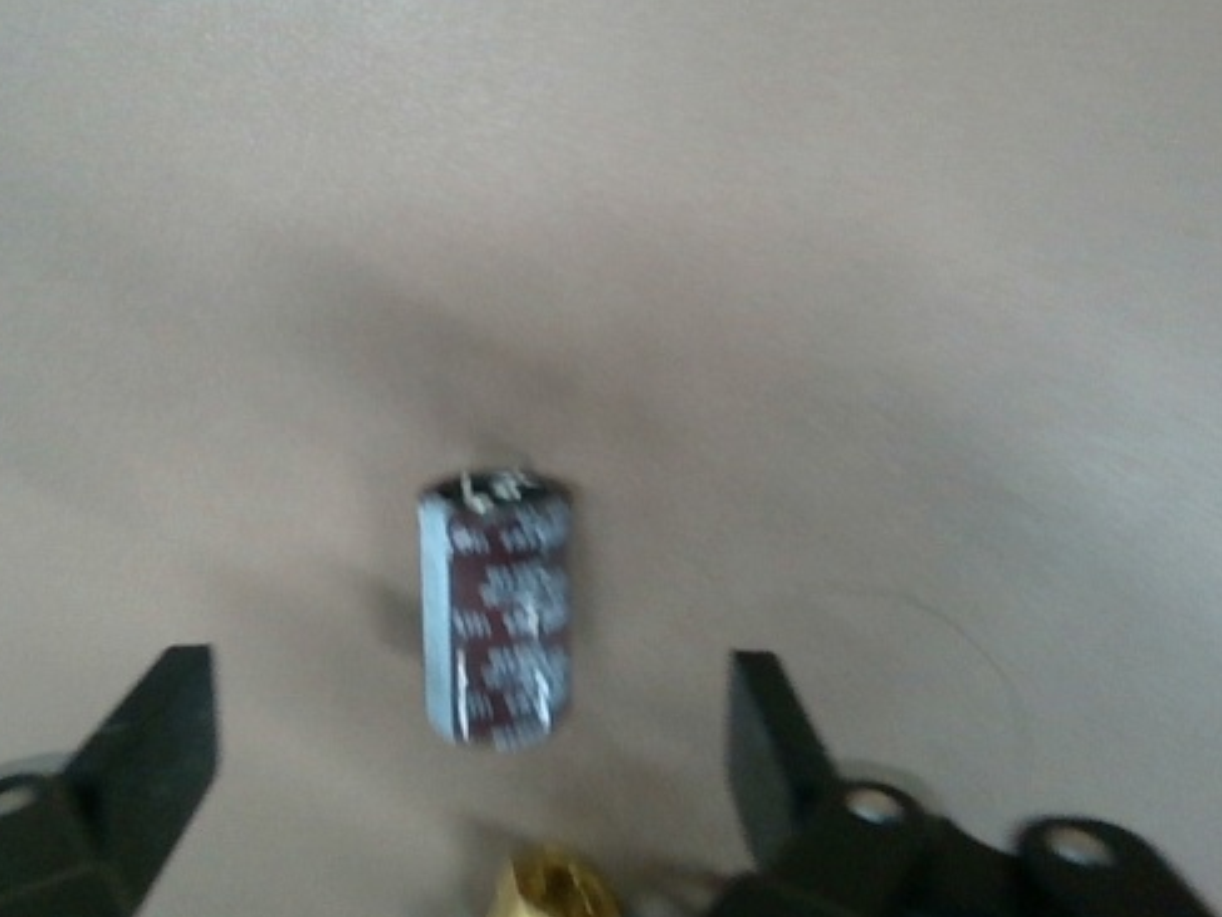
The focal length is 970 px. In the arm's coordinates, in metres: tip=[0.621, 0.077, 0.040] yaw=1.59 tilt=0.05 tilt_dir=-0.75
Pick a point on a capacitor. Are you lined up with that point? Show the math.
Capacitor: at (492, 527)
Going straight down, the gripper lands at: (480, 660)
Error right in the picture ≈ 0.003 m
Error up in the picture ≈ 0.025 m
Picture right, in the arm's axes = (cos(yaw), sin(yaw)) = (cos(1.59), sin(1.59)) = (-0.019, 1.000)
Picture up, in the arm's axes = (-sin(yaw), cos(yaw)) = (-1.000, -0.019)
Move = error right · picture right + error up · picture up = 0.003 · (-0.019, 1.000) + 0.025 · (-1.000, -0.019) = (-0.025, 0.003) m
Target = tip + move = (0.621, 0.077) + (-0.025, 0.003) = (0.596, 0.080) m
Length of the move = √((-0.025)² + 0.003²) = 0.025 m
Lined up (within 0.02 m)? 0.025 ≥ 0.02, so no
